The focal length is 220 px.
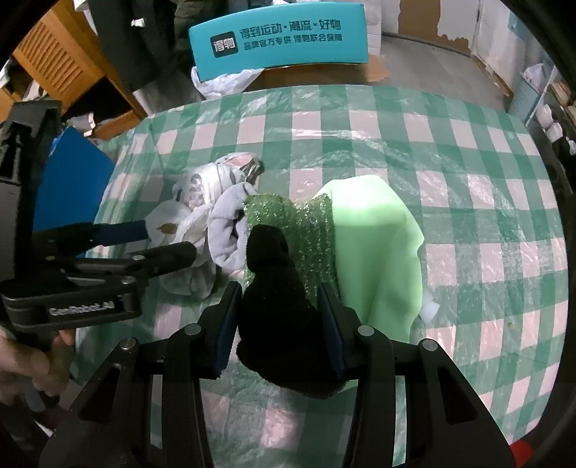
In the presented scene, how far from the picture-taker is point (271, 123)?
0.712 ft

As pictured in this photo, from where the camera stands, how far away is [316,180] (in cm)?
19.3

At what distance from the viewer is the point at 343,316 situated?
0.284 feet

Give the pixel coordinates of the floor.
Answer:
(432, 68)

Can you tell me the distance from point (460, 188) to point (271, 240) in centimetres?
18.7

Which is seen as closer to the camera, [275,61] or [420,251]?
[420,251]

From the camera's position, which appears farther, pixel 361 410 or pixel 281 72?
pixel 281 72

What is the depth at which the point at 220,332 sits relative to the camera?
0.08 metres

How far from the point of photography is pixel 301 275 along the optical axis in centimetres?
15.7

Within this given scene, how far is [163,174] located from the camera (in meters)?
0.23

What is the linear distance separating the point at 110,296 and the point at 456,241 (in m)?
0.24

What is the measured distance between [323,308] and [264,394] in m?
0.10

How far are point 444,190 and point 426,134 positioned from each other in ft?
0.21

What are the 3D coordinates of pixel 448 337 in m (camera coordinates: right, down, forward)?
(0.135, 0.083, 0.123)

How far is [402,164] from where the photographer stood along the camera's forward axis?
0.580ft

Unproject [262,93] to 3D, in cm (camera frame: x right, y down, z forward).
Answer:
(-1.8, -16.1, 22.0)

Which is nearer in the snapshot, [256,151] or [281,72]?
[256,151]

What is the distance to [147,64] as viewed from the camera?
38.1cm
